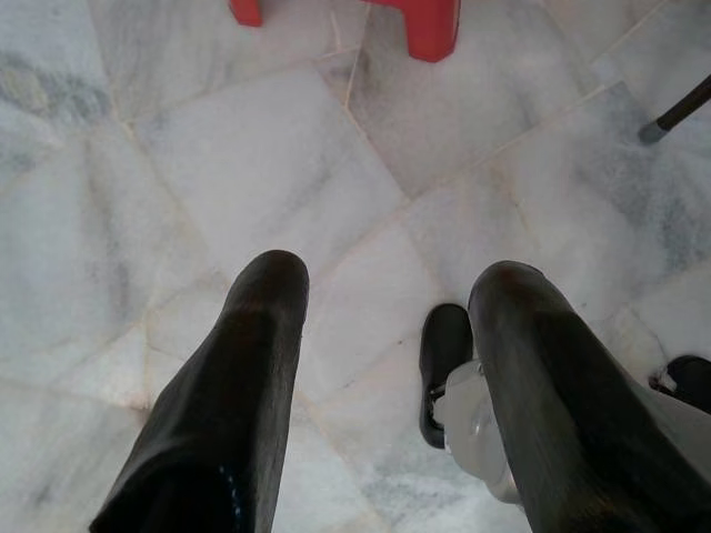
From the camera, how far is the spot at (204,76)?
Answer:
26.9 inches
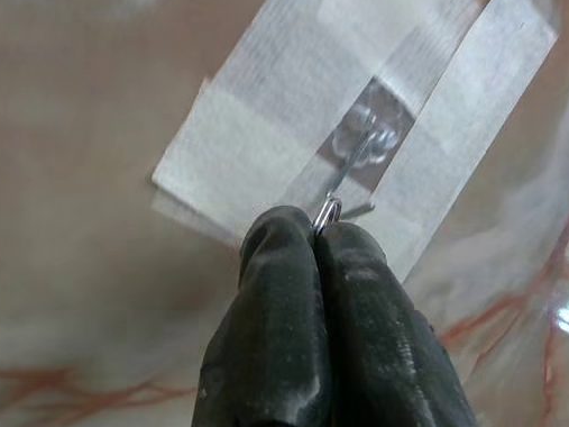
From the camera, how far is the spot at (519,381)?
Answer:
9.5 inches
